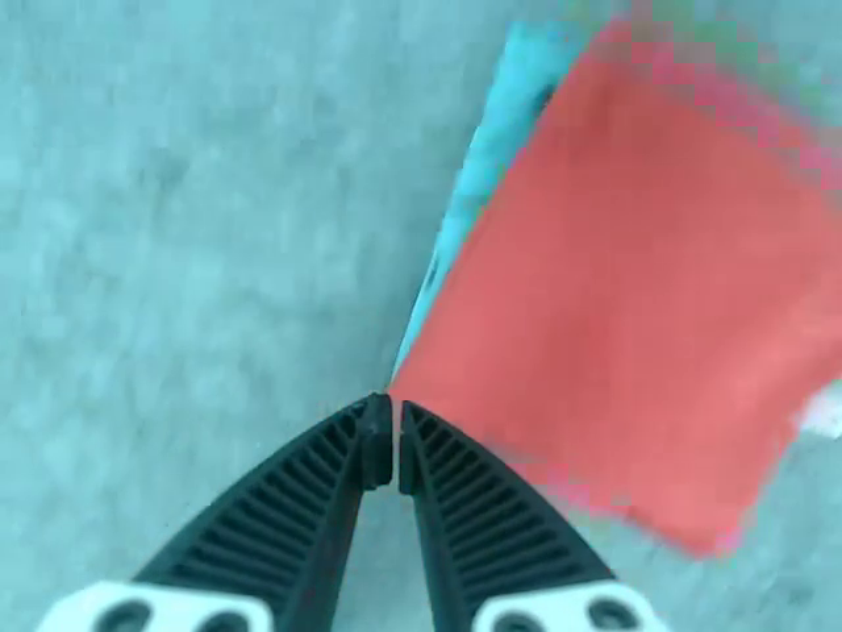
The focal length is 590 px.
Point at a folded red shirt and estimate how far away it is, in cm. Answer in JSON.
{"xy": [630, 304], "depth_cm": 23.1}
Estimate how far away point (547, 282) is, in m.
0.226
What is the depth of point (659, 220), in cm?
22.8
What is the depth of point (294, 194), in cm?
24.1
